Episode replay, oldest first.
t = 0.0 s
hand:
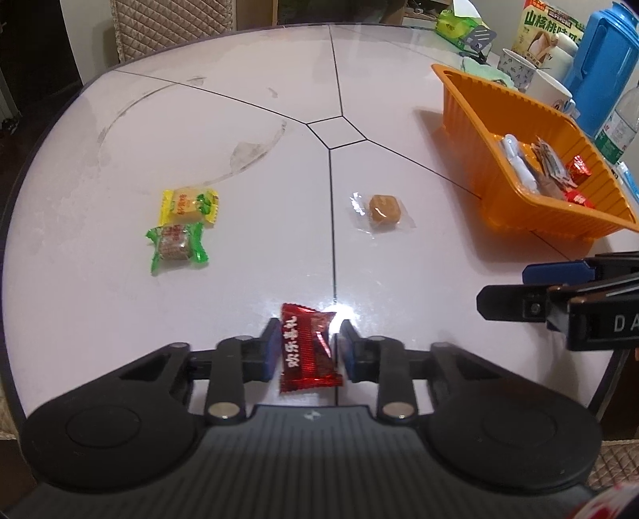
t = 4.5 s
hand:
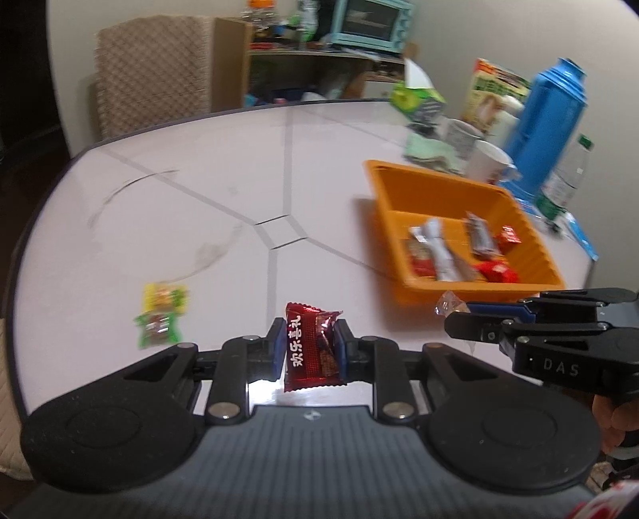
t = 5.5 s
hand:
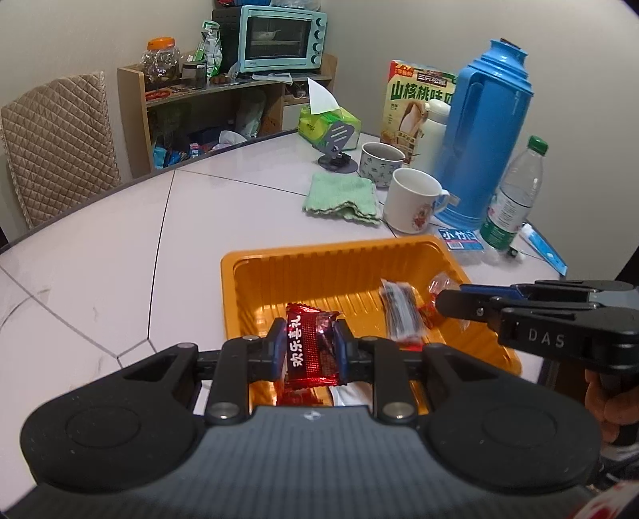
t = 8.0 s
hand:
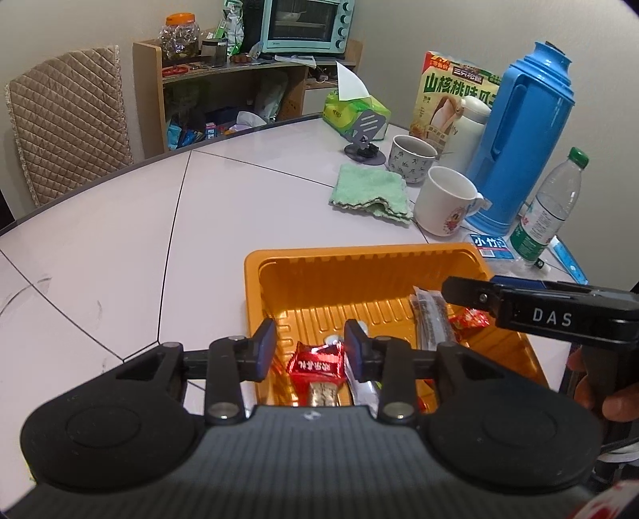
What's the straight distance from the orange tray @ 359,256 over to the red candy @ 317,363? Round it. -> about 11cm
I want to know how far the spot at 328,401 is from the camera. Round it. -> about 22cm
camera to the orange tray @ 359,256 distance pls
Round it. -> about 29cm
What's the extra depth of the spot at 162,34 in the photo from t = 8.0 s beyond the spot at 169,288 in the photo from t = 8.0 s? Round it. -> about 45cm
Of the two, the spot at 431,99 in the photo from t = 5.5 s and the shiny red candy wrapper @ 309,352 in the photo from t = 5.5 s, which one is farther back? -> the spot at 431,99 in the photo from t = 5.5 s
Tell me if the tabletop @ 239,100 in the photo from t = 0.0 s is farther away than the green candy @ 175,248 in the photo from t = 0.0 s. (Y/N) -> Y
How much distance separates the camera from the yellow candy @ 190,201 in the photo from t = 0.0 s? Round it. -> about 20cm
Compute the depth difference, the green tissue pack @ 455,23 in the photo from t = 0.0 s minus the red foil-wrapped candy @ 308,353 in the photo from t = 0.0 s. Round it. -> about 36cm
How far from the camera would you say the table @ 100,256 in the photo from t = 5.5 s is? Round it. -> about 36cm
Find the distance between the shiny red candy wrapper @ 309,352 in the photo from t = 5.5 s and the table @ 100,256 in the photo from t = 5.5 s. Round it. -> about 38cm
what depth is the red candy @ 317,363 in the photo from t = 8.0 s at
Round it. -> about 25cm
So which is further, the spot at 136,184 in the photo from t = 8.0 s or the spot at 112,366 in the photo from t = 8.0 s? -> the spot at 136,184 in the photo from t = 8.0 s
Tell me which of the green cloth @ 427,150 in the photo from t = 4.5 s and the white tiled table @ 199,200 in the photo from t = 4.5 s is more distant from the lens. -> the green cloth
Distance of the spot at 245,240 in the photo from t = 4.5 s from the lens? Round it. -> about 34cm
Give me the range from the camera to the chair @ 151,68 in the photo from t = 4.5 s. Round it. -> about 81cm
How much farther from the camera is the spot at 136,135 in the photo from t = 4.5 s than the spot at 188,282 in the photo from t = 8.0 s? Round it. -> 16cm
